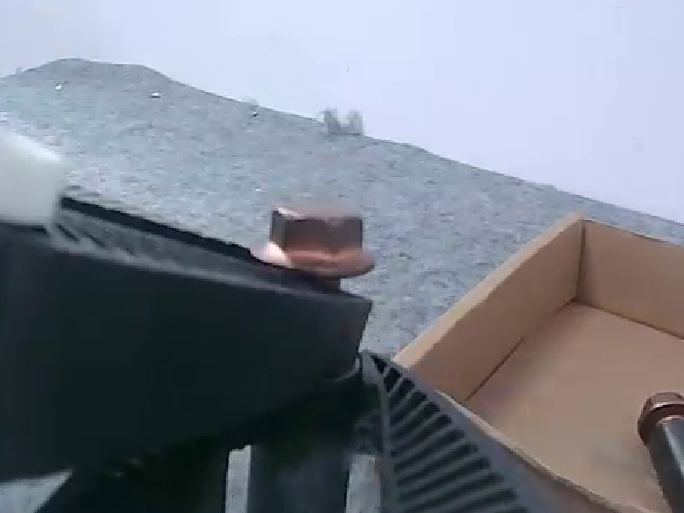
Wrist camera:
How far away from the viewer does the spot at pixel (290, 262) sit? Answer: 11 cm
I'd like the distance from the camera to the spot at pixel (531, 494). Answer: 9 cm
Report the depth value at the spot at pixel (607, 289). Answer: 28 cm
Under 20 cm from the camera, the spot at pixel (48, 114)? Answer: no
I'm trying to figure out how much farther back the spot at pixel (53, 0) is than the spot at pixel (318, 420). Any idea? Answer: 51 cm
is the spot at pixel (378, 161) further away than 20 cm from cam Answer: yes
